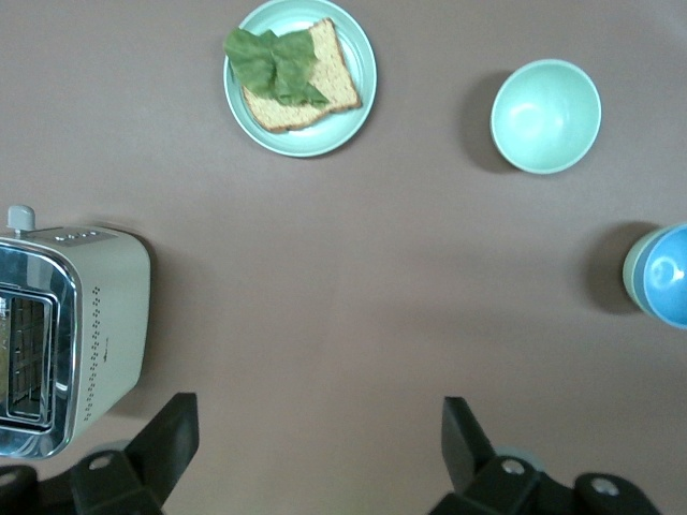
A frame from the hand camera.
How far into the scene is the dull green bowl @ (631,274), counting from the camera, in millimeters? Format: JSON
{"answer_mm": 548}

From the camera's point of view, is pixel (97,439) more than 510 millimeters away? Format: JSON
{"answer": true}

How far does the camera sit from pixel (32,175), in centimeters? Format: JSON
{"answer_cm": 59.3}

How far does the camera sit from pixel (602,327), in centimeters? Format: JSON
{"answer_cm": 61.0}

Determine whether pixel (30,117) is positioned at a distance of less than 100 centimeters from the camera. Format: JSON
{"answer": true}

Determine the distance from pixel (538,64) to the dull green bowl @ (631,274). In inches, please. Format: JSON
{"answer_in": 11.8}

